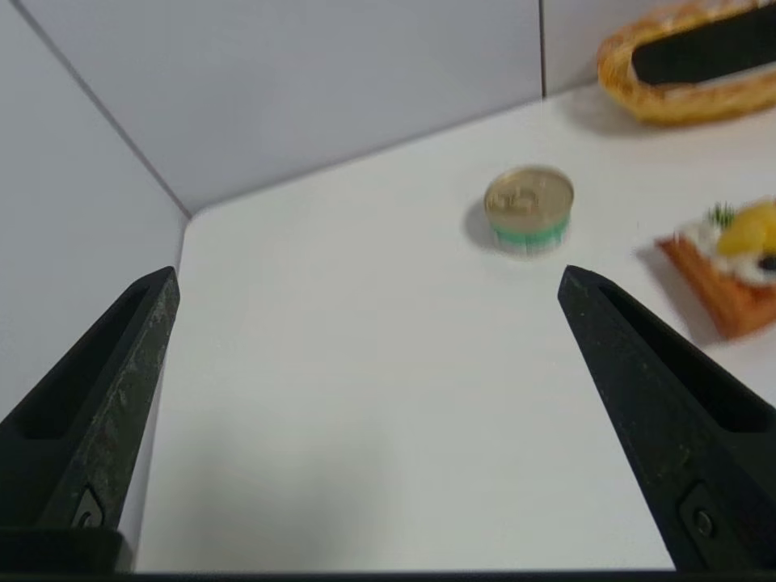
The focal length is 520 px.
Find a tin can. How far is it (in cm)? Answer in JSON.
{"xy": [528, 210], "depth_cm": 39.8}
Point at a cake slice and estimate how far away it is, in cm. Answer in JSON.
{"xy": [746, 258], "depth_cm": 30.8}
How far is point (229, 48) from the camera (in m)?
0.446
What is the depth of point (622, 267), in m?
0.384
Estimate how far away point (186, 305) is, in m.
0.525
